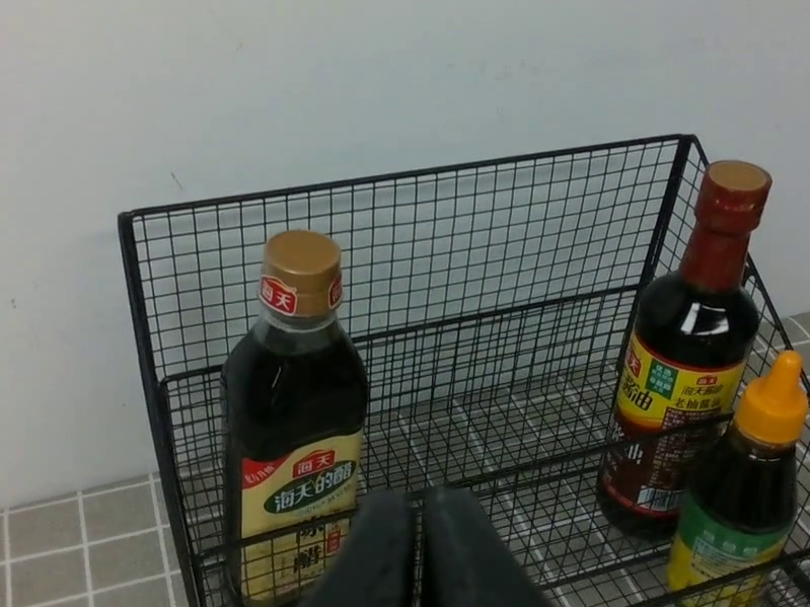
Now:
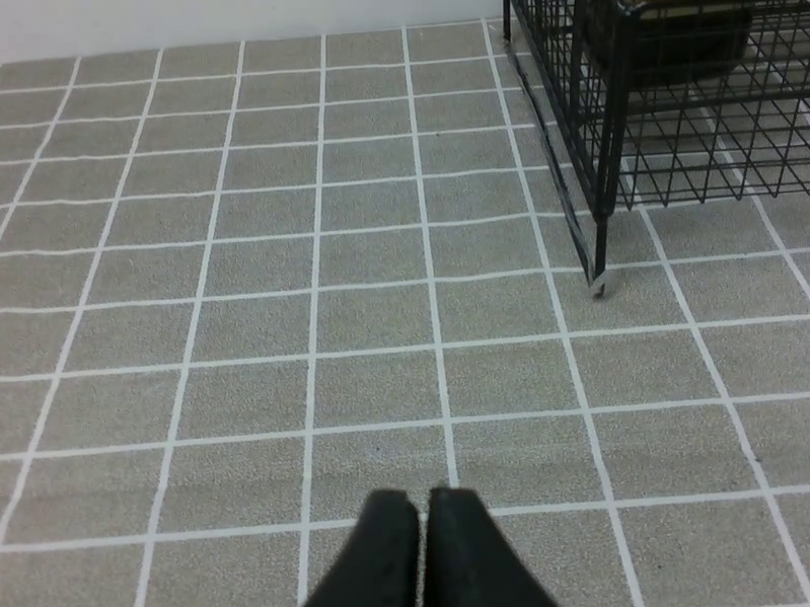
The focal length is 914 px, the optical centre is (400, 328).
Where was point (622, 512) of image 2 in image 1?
out of view
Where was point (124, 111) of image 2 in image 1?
out of view
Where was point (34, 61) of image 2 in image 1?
out of view
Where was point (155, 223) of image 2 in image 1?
out of view
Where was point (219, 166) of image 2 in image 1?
out of view
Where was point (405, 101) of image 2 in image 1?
[84, 601]
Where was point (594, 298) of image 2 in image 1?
out of view
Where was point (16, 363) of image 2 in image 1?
out of view
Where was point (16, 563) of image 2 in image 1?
out of view
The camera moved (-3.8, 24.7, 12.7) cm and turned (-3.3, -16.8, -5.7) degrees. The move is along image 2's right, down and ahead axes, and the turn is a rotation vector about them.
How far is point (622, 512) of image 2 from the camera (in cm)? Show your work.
In image 1: out of view, so can't triangulate
Depth ≈ 28.1 cm
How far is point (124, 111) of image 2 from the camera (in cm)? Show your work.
In image 1: out of view, so can't triangulate
Depth ≈ 49.7 cm
